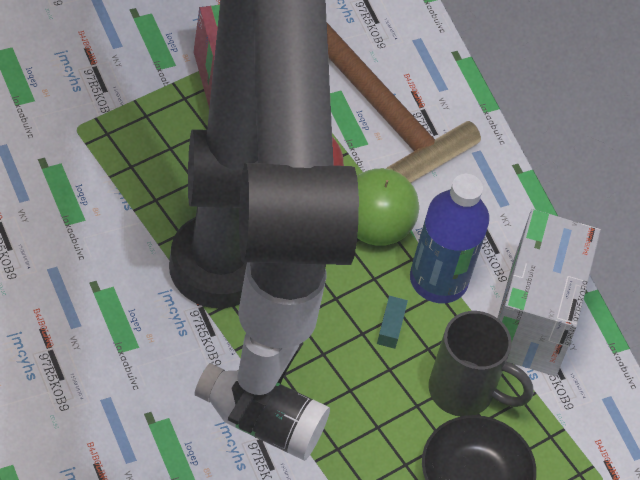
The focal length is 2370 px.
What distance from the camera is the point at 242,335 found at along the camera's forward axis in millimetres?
2358

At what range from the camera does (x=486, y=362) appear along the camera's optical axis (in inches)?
92.62

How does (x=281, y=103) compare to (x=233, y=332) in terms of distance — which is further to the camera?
(x=233, y=332)

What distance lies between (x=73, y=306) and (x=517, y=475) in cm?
46.9

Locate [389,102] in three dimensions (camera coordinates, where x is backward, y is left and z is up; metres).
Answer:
(-2.510, -0.074, 0.146)

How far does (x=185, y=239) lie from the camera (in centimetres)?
237.0

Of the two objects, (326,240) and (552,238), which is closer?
(326,240)

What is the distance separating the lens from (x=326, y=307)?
7.836 ft

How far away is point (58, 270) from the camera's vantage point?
2.374 metres

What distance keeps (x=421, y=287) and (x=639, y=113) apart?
1236 mm

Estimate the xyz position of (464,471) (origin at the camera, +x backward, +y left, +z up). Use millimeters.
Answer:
(-2300, -140, -225)

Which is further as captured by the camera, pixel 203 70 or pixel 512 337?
pixel 203 70

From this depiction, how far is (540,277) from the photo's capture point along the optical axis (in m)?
2.323

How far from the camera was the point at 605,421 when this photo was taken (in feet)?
7.729

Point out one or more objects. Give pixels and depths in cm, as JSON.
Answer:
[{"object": "bottle", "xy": [450, 241], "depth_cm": 231.5}, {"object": "hammer", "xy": [400, 117], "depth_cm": 250.2}]

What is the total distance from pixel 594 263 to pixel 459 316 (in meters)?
1.130

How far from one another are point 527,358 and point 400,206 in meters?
0.199

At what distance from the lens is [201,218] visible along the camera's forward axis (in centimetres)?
229.5
